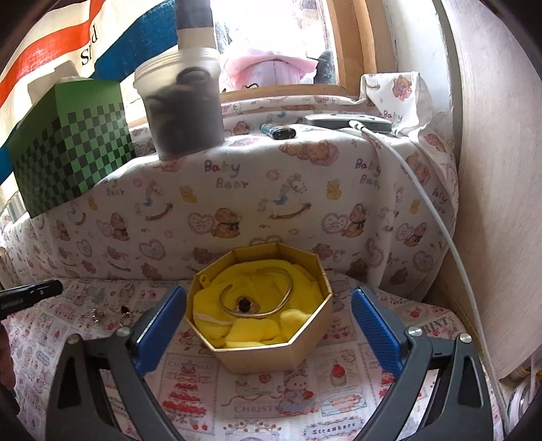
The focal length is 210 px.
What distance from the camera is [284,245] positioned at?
0.209 metres

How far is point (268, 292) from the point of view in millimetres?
191

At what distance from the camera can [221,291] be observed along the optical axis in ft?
0.615

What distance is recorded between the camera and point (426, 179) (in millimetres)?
172

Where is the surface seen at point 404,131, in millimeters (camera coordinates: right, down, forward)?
(144, -104, 171)

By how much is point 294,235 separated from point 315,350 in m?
0.113

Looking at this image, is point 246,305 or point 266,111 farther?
point 266,111

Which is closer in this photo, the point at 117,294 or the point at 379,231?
the point at 379,231

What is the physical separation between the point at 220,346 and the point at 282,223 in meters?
0.124

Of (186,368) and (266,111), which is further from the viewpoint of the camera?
(266,111)

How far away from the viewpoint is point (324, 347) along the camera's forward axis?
0.155 m

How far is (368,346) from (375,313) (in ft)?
0.339

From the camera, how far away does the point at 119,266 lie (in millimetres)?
233

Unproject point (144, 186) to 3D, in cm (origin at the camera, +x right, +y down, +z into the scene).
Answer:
(-12.3, -4.2, 17.5)

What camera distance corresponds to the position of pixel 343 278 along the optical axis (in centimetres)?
22.4

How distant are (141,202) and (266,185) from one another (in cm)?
13.0

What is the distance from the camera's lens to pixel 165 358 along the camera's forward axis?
5.84 inches

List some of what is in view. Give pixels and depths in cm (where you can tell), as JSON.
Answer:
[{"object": "gold bangle", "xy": [257, 299]}, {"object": "green checkered box", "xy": [68, 146]}, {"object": "white cable", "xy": [421, 191]}, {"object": "lighter", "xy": [278, 131], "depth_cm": 17.4}, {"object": "octagonal gold box", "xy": [271, 353], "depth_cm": 11.6}, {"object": "plastic jar", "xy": [183, 105], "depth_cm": 15.5}]
